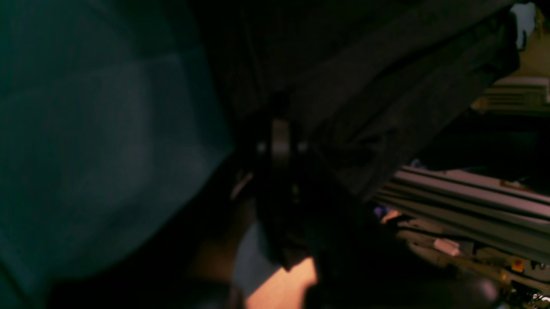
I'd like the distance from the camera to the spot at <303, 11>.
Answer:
16.4cm.
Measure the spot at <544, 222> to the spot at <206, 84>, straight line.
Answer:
38.7cm.
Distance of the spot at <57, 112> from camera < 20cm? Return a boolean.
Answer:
True
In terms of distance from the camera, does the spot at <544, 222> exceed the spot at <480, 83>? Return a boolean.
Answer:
False
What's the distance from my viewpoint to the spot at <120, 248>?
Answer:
12.4cm.
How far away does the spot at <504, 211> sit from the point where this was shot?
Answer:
28.5cm.
